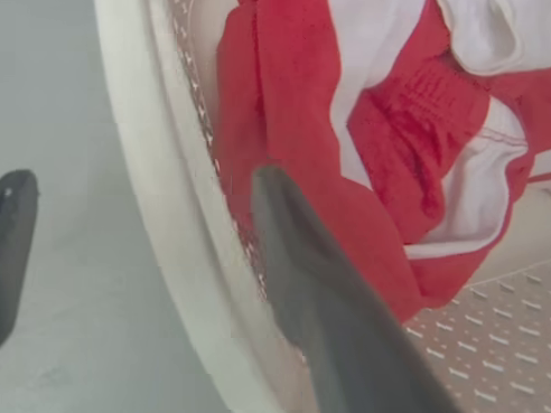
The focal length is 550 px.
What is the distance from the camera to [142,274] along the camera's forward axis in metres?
0.276

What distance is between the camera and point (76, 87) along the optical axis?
0.860ft

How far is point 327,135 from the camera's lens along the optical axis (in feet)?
0.690

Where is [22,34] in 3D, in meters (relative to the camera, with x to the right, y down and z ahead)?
(-0.127, -0.088, 0.256)

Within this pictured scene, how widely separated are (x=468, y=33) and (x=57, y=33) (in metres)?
0.186

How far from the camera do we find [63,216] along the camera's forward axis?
268 millimetres

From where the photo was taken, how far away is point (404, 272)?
22.8 centimetres

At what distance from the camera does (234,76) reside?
21.8cm

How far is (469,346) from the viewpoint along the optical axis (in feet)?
0.812

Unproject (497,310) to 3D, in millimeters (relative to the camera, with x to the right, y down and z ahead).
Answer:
(96, 45, 273)

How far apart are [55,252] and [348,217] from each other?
148 millimetres

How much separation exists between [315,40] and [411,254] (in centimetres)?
9.4

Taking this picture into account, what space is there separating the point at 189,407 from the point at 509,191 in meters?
0.179

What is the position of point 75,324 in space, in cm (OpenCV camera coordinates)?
(-10.1, 6.1, 27.3)

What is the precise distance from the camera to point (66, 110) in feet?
0.862

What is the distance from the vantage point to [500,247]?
0.295m

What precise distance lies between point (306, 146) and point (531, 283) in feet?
0.465

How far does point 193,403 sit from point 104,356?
5.0 centimetres
